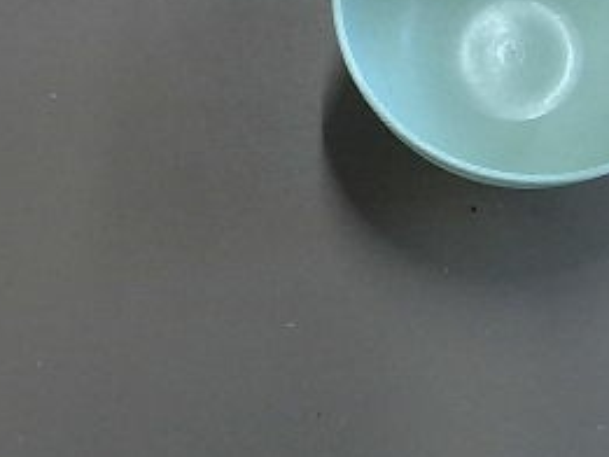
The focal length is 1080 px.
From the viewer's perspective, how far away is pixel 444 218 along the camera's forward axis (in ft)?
1.325

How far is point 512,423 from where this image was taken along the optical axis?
1.263 ft

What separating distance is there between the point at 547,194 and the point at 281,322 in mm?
110

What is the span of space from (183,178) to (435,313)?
0.357 feet

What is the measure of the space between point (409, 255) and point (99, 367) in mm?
122

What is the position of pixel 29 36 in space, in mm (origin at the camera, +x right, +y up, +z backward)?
(-110, 77, -432)

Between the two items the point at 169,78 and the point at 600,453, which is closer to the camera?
the point at 600,453

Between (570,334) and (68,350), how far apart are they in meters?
0.184

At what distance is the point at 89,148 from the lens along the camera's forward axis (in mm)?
420

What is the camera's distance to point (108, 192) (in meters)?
0.415

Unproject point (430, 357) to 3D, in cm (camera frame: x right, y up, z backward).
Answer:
(4.6, -4.7, -39.2)

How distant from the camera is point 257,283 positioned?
0.403 meters

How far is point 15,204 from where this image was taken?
16.39 inches

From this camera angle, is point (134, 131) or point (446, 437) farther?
point (134, 131)

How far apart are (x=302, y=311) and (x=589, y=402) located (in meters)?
0.108

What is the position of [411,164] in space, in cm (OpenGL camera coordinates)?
(4.1, 2.4, -41.0)

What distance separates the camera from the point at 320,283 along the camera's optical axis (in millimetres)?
401

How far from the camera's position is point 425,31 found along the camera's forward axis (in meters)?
0.403

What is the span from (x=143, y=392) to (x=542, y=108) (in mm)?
181

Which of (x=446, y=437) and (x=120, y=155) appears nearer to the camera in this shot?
(x=446, y=437)

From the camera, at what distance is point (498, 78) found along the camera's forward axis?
40.4cm
